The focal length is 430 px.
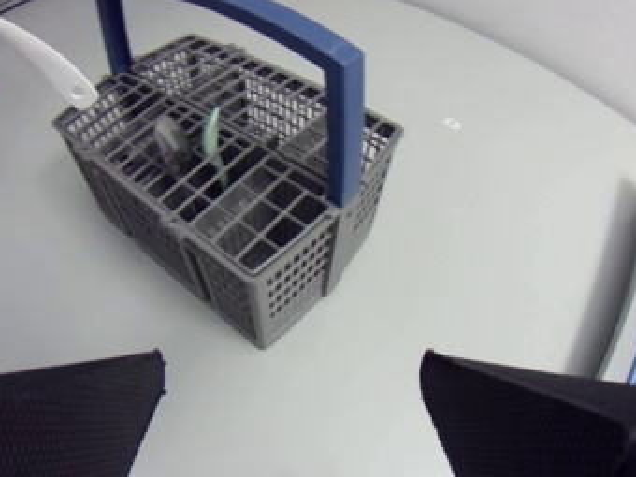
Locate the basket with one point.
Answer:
(143, 148)

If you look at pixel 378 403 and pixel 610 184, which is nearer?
pixel 378 403

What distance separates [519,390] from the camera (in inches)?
2.70

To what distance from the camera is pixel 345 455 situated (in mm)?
266

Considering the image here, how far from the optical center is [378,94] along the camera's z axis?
1.590 ft

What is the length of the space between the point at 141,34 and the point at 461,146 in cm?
49.3

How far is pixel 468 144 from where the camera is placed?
1.461ft

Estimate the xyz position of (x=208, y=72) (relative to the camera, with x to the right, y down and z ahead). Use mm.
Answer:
(-82, -128, 300)

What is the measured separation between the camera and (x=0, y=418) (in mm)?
44

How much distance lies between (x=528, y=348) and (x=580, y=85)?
487mm

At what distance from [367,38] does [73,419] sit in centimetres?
60.3

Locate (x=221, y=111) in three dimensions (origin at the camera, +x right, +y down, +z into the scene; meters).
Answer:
(-0.065, -0.087, 0.275)

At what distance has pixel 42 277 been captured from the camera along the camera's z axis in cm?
32.7

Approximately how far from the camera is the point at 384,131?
0.278 metres

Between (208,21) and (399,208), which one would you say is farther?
(208,21)

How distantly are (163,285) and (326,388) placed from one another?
0.509ft

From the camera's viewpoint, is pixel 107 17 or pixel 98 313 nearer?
pixel 107 17

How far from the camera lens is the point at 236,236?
237mm
